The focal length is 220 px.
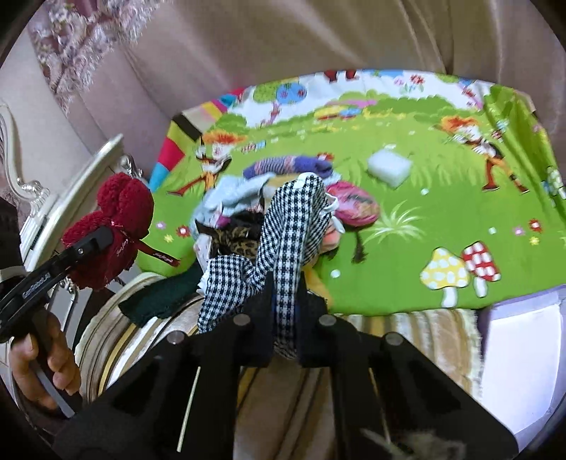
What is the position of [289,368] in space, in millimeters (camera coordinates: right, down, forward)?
(3, 107, 131)

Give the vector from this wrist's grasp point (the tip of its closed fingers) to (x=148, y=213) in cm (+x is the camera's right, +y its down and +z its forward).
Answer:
(-13.3, -4.3, 5.2)

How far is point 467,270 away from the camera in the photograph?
0.182 m

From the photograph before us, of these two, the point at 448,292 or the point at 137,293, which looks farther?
the point at 137,293

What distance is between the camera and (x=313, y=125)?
48.2cm

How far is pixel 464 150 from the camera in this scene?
0.288 m

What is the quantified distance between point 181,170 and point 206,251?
297 millimetres

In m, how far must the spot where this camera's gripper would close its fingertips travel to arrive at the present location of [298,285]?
0.037

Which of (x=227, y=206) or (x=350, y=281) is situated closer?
(x=350, y=281)

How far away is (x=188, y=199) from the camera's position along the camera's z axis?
0.426 meters

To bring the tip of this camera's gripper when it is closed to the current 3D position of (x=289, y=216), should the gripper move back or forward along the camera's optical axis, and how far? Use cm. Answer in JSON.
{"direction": "back", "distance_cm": 2.4}

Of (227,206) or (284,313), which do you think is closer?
(284,313)

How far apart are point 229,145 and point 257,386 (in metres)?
0.546

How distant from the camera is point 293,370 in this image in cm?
12.9

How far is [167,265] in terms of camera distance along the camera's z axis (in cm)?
32.5

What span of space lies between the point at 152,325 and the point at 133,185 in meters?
0.145

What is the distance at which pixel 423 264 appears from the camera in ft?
0.689

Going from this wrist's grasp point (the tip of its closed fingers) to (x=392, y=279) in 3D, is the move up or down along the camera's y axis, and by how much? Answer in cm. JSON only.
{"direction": "down", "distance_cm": 2.8}

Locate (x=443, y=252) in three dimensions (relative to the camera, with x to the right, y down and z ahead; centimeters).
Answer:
(18.8, 3.8, 20.8)

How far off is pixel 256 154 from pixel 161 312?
0.379 m

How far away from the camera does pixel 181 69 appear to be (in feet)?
1.668

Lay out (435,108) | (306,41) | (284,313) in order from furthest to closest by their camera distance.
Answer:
1. (306,41)
2. (435,108)
3. (284,313)

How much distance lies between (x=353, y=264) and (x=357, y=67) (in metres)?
0.583

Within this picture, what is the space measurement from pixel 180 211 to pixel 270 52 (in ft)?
1.676

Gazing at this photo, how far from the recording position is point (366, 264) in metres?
0.236

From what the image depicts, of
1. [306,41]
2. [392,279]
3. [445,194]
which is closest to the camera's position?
[392,279]

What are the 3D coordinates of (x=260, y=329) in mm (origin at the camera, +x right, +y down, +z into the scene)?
(-9, 40, 72)
